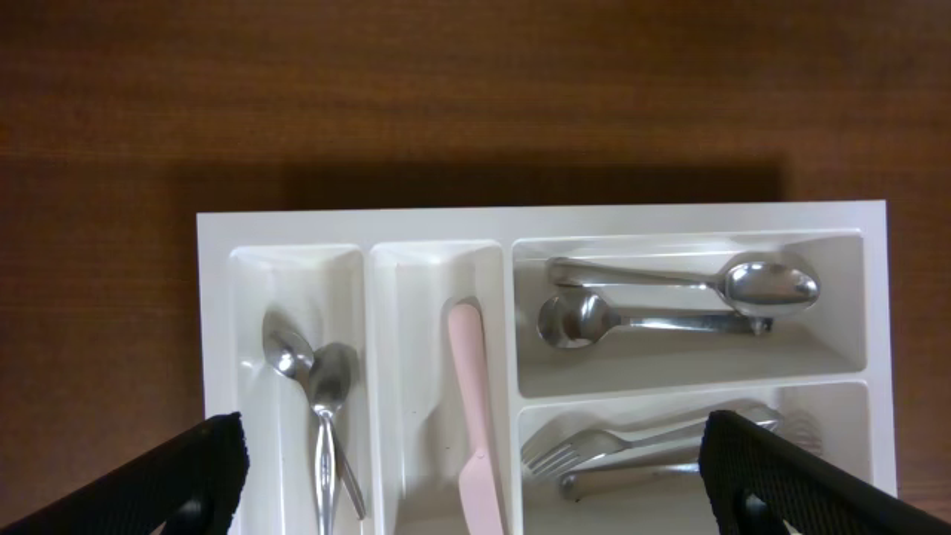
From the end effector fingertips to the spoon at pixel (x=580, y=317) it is two hundred forty-three millimetres.
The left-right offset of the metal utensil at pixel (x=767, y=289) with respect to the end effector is two hundred nine millimetres right.
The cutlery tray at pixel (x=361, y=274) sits two hundred ninety millimetres from the camera.
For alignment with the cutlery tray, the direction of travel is left.
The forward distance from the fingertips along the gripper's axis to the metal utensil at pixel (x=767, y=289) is two hundred thirty-three millimetres.
